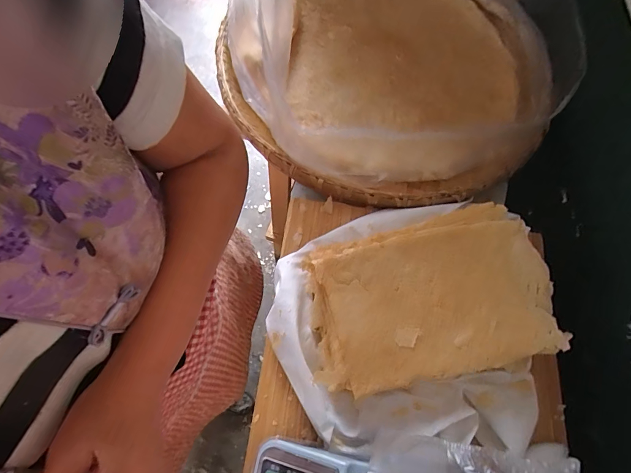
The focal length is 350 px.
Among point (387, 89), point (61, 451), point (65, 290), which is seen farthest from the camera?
point (387, 89)

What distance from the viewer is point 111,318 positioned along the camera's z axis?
8.65 inches

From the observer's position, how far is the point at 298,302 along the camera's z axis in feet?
1.675

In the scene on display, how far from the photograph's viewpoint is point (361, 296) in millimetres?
473

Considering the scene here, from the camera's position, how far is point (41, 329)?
0.195m

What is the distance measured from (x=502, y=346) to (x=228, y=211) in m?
0.389

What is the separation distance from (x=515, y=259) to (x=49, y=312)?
0.514 m

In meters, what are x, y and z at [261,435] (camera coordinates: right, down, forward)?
(-0.073, 0.272, 0.476)

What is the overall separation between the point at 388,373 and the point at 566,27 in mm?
661

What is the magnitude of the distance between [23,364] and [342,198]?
481 mm

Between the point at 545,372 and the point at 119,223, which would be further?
the point at 545,372

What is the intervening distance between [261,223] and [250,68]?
74.9 cm

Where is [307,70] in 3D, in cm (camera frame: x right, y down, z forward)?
(-1.8, -35.8, 75.2)

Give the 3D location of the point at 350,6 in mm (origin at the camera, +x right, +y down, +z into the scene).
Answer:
(83, -554, 839)

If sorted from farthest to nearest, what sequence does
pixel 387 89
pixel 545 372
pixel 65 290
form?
pixel 387 89 > pixel 545 372 > pixel 65 290

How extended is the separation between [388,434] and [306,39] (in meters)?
0.768

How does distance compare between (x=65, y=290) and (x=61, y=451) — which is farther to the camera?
(x=61, y=451)

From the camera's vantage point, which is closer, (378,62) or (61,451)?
(61,451)

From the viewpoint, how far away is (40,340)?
196 mm

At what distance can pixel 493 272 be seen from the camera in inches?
18.91

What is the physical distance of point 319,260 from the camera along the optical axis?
0.478m

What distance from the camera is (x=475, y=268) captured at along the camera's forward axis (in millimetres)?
482

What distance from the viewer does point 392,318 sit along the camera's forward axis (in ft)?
1.534
